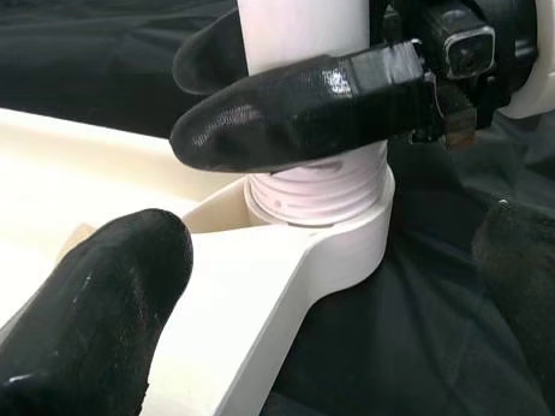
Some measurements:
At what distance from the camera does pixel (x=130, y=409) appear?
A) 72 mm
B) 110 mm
A) 72 mm
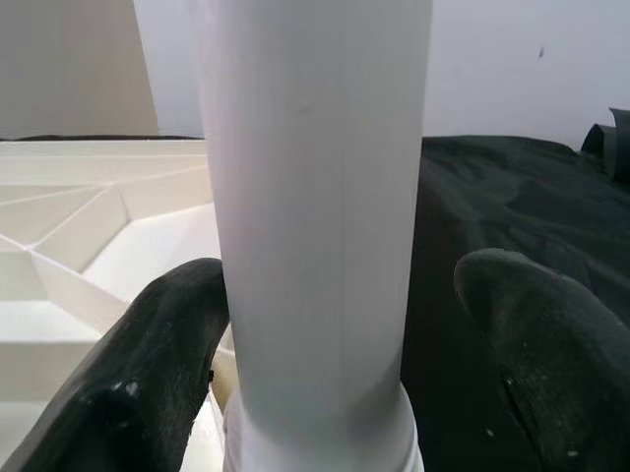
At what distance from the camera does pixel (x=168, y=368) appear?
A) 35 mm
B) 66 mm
B) 66 mm
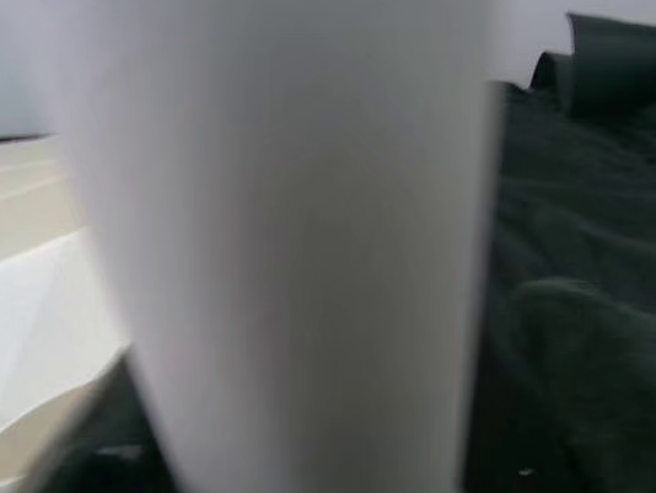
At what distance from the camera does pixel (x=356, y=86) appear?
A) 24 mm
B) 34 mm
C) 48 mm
C) 48 mm
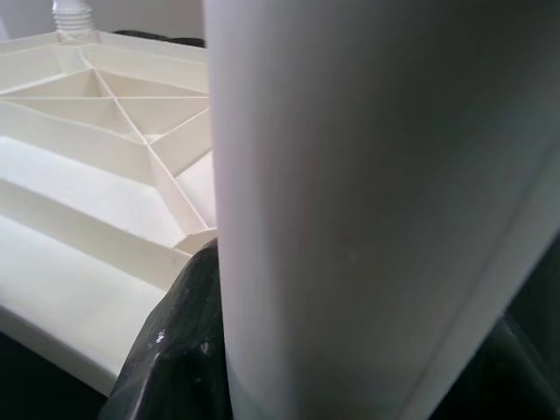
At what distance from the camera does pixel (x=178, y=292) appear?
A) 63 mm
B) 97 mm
A) 63 mm
